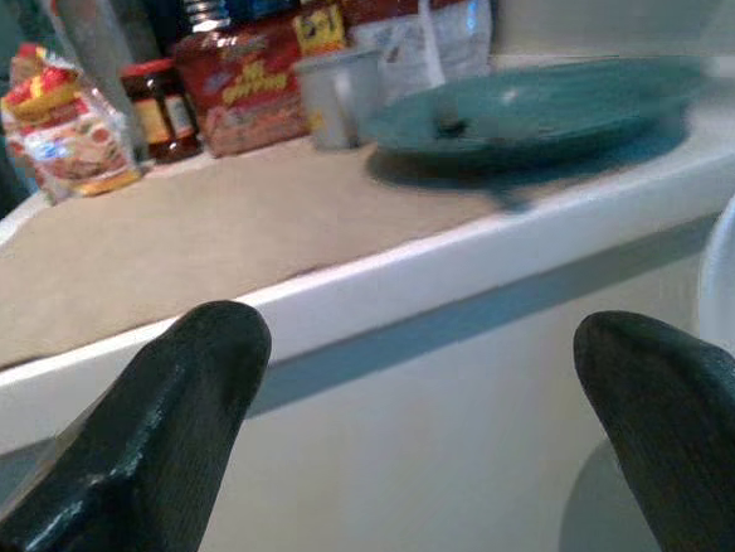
I want to know how far the surface at (293, 541) is from the camera.
34.2 cm
Any idea how far the surface at (220, 373) is from the surface at (178, 183)?
46.5 cm
Order the surface at (207, 192) and the surface at (426, 503) by distance to the camera: which is closest?
the surface at (426, 503)
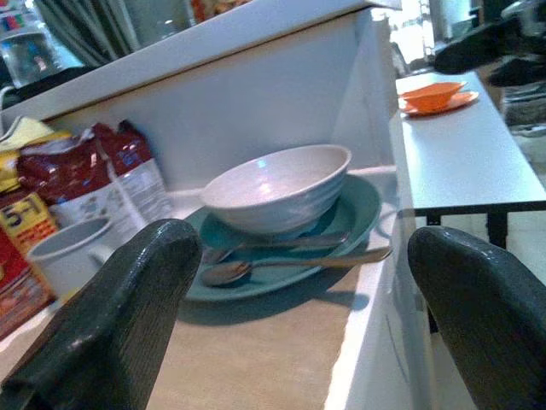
I want to know how far the surface at (529, 14) is from the camera.
21.9 cm
Any idea how far the surface at (529, 14) is from the surface at (241, 213)?
24.3 cm
Order the surface at (102, 172) and the surface at (485, 29) by distance to the camera: which is closest?
the surface at (485, 29)
